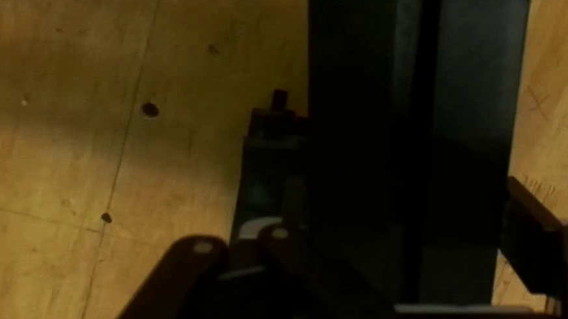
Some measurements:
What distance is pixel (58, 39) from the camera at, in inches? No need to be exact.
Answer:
approx. 10 inches
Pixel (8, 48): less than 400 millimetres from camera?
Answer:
yep
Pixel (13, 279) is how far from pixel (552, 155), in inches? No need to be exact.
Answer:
approx. 13 inches
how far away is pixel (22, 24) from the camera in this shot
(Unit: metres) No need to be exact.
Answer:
approx. 0.25 metres
